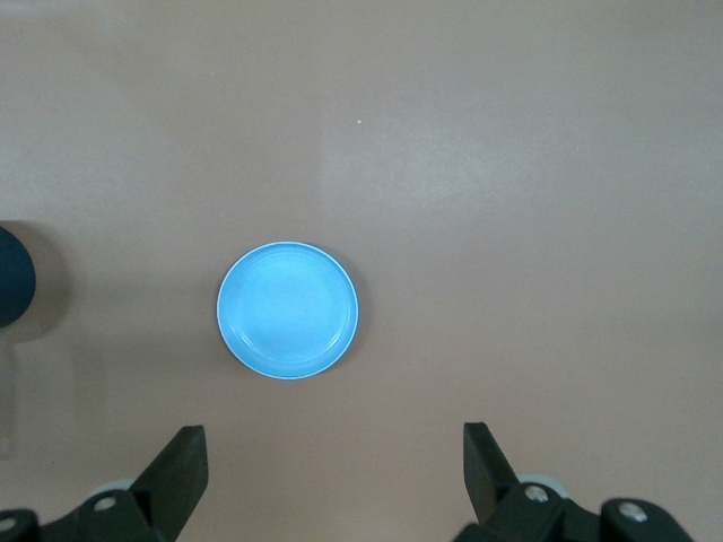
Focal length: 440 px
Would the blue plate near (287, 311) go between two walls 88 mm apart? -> No.
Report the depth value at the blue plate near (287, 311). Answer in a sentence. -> The distance from the camera to the blue plate near (287, 311) is 24.9 in.
